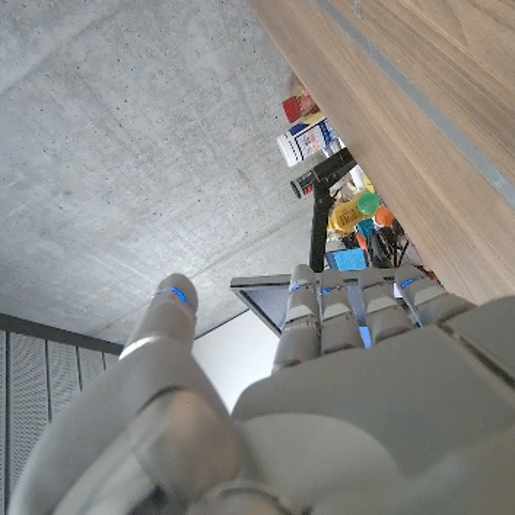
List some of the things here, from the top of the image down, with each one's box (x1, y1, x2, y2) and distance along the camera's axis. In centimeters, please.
- black metal arm: [309, 149, 356, 273], 74.9 cm
- yellow bottle: [330, 191, 371, 235], 118.3 cm
- green round object: [357, 193, 382, 216], 107.6 cm

